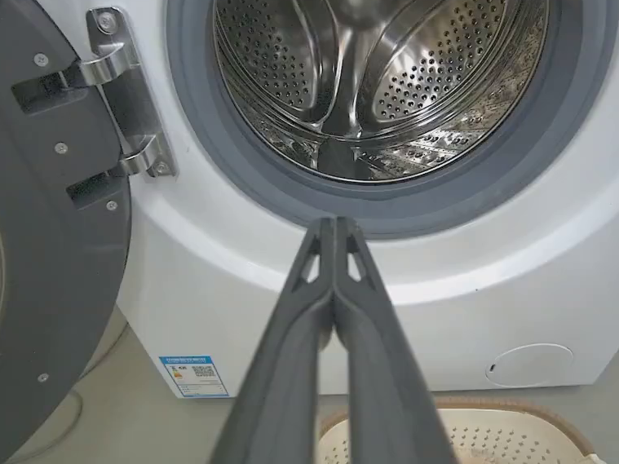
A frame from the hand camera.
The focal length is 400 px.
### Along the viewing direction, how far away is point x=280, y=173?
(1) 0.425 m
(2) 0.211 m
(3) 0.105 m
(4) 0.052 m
(1)

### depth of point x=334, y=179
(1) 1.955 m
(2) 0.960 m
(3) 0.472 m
(3)

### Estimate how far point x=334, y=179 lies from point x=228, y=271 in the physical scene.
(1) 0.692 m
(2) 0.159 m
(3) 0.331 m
(2)

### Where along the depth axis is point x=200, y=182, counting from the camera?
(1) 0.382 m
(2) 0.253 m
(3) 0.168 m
(1)

